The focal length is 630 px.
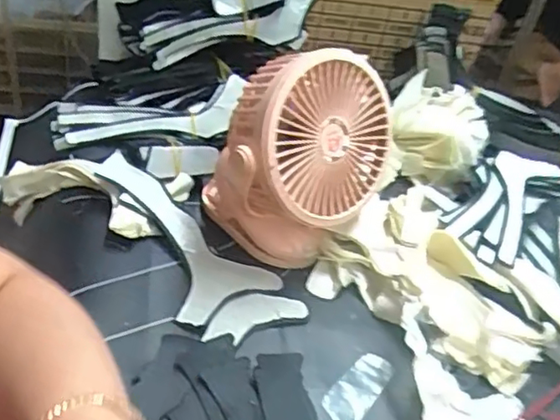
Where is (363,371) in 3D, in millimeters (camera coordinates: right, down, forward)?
(58, 115, 451)

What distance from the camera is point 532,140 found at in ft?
2.234

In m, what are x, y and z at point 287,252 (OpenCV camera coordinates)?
(0.005, 0.034, 0.514)

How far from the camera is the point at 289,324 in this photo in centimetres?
47.1

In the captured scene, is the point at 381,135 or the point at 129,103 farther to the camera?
the point at 129,103

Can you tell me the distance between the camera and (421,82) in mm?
672

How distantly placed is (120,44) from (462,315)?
46.9cm

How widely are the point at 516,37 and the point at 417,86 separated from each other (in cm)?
187.2

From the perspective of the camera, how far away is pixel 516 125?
0.693 m

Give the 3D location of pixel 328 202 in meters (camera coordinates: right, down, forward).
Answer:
(0.035, -0.005, 0.473)

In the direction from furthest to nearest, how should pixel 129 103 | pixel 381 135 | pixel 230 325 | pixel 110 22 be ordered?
pixel 110 22 → pixel 129 103 → pixel 381 135 → pixel 230 325

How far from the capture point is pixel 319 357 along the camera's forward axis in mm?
452

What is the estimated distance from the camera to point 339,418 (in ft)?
1.373

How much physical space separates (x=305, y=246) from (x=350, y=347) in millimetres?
91

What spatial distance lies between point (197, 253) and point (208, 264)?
0.014 m

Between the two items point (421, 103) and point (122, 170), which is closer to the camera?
point (122, 170)

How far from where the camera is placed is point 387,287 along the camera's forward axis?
0.501m

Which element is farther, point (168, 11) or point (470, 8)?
point (470, 8)

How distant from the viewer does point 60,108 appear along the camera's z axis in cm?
61.0

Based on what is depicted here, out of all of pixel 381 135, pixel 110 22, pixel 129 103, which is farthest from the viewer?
pixel 110 22

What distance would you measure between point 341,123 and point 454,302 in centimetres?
15.0

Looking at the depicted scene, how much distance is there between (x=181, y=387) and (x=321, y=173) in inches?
7.15

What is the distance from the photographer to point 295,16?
0.656m
